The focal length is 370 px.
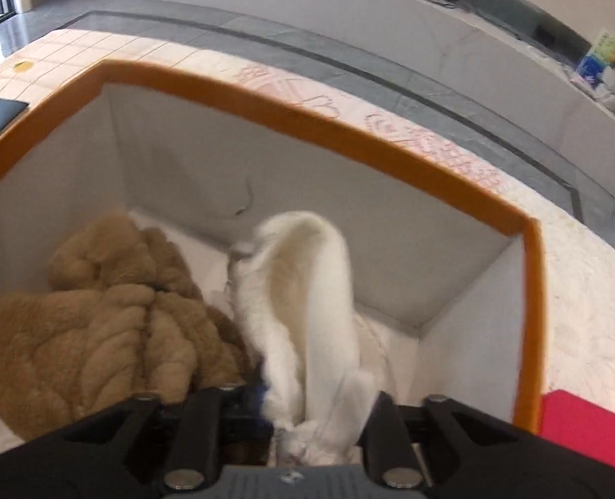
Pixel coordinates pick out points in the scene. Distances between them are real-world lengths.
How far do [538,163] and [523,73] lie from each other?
1.184 feet

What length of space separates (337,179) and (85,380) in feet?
0.418

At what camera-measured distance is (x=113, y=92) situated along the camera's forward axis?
0.524 ft

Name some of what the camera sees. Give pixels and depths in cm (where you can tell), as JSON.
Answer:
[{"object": "brown plush cloth", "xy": [101, 326], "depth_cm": 11.4}, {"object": "bunched white cloth", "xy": [305, 296]}]

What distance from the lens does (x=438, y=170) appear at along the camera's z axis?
0.458 feet

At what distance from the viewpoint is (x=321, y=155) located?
0.155 meters

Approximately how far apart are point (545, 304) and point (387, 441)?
0.086 meters

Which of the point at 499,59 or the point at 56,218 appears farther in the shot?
the point at 499,59

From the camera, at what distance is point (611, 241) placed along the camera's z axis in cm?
107.1

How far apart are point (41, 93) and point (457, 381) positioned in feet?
1.487

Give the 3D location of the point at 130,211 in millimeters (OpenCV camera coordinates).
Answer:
(-118, -28, 229)

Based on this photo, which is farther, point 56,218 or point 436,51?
point 436,51

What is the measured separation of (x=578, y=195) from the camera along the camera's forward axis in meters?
1.163

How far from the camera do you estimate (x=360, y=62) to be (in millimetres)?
1312

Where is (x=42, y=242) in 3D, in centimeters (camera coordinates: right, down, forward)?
(-13.4, -0.7, 15.5)

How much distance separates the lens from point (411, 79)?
131.7 cm

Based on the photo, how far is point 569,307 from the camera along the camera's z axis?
10.67 inches

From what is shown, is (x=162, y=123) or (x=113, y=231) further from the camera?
(x=162, y=123)
